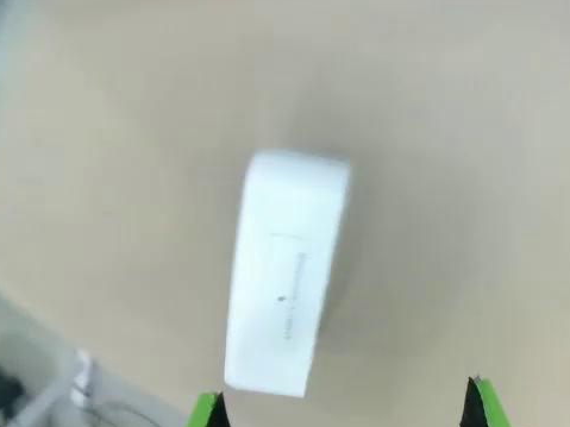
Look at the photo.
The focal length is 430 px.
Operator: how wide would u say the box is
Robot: Roughly 5.0 centimeters.
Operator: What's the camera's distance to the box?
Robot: Roughly 21.5 centimeters.
